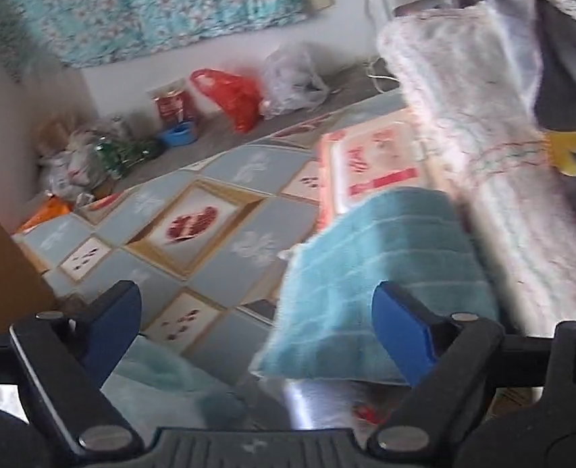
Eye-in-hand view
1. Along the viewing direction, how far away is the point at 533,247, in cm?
The camera is 29.2 centimeters from the point at 533,247.
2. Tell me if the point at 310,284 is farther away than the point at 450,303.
yes
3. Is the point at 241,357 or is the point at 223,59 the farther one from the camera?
That's the point at 223,59.
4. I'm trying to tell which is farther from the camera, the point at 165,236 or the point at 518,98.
The point at 165,236 is more distant.
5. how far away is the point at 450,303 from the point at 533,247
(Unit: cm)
The distance is about 6.5 centimeters.
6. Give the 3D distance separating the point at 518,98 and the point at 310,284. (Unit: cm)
Estimated: 24.7 centimeters.
